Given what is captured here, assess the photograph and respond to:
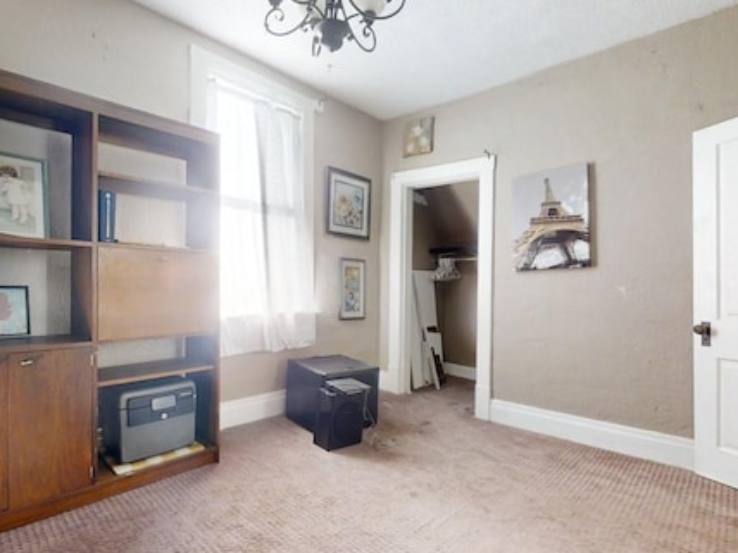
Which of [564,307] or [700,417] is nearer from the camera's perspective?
[700,417]

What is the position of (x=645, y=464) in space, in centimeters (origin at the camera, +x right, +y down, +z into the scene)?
(166, 114, 264)

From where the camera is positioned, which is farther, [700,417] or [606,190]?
[606,190]

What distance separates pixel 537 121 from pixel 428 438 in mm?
2443

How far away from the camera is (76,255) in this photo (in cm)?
205

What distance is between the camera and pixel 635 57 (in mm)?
2872

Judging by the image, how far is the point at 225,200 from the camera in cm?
292

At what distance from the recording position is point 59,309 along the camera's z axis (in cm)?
209

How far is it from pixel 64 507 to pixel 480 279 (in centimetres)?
301

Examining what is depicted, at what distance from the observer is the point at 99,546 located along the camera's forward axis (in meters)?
1.56

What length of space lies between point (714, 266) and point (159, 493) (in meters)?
3.17

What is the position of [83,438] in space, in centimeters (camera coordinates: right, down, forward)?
(-132, 74, 183)

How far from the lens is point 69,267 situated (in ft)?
7.00

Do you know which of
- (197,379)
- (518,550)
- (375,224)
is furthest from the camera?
(375,224)

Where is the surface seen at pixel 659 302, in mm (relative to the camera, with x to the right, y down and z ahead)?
(1783, 164, 2731)

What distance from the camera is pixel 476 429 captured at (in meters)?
3.15

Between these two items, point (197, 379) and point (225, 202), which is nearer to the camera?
point (197, 379)

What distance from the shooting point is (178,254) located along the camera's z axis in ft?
7.32

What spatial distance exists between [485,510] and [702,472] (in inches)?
54.7

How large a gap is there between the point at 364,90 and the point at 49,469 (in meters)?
3.27

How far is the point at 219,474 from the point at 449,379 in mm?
3188

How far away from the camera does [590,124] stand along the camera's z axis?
9.93ft

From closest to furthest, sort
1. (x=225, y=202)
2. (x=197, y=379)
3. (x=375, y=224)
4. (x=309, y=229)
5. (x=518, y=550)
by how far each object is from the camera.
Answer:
(x=518, y=550), (x=197, y=379), (x=225, y=202), (x=309, y=229), (x=375, y=224)
